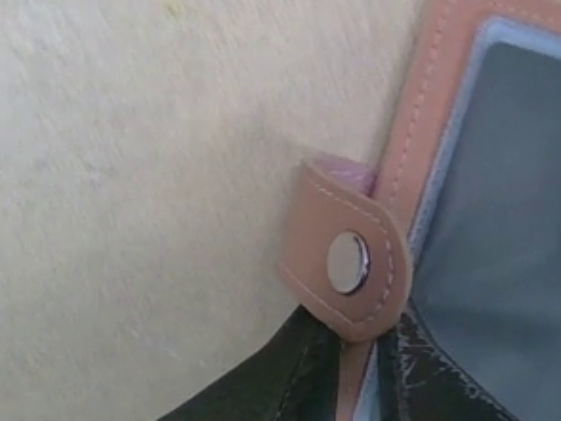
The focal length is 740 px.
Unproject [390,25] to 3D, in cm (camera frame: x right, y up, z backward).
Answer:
(2.1, 3.5, -13.9)

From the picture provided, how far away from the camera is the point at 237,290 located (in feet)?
0.505

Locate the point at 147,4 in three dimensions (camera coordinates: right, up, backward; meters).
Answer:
(-0.023, 0.037, -0.137)

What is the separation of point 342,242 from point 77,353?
0.191ft

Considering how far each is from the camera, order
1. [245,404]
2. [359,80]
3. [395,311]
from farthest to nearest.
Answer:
[359,80] > [395,311] > [245,404]

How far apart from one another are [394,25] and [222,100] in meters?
0.035

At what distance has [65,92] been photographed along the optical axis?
0.141m

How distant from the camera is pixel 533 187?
147 mm

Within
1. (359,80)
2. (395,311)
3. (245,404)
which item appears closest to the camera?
(245,404)

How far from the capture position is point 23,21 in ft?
0.448

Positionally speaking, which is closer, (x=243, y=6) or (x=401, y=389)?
(x=401, y=389)

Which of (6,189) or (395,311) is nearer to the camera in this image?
(395,311)

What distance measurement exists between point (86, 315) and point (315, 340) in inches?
2.40

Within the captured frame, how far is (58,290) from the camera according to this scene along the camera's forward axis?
0.499 feet

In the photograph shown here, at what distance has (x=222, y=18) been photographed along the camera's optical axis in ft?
0.452

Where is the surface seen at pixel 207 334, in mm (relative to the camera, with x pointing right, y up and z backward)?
(-14, -25, -156)

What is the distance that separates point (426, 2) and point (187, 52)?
46mm

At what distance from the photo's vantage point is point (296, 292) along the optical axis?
14.6 centimetres

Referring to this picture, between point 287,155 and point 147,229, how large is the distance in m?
0.030

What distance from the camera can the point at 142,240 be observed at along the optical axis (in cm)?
15.0

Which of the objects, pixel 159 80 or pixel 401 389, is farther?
pixel 159 80

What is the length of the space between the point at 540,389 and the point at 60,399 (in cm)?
10.1

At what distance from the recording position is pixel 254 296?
15.4 centimetres
